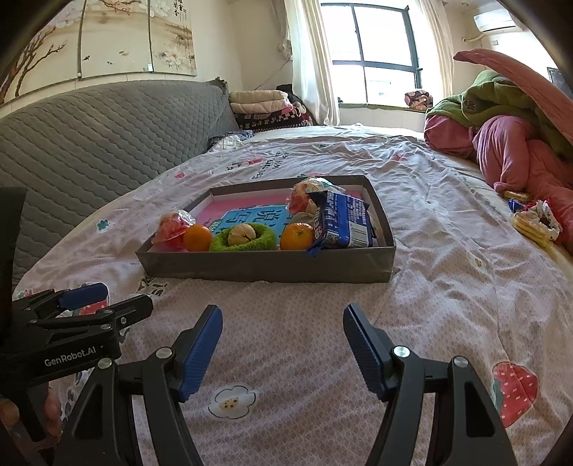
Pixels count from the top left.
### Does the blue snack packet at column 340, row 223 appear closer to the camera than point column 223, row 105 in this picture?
yep

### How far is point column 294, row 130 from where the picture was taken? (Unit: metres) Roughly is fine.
1.44 metres

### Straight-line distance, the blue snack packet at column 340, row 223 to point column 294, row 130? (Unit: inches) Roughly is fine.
60 inches

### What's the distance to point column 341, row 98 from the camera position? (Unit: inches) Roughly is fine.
95 inches

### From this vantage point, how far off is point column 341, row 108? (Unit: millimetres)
2264 millimetres

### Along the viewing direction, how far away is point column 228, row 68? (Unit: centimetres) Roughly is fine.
184 centimetres

